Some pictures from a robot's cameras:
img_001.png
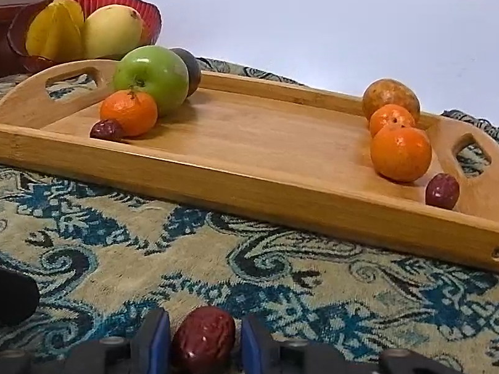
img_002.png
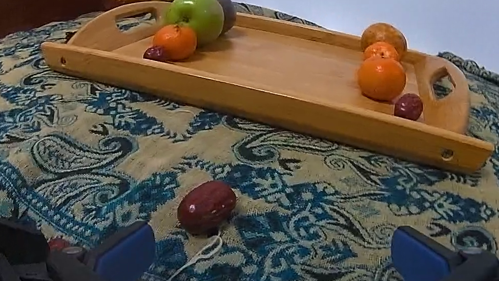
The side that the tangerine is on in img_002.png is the right.
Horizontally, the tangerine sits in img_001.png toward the left.
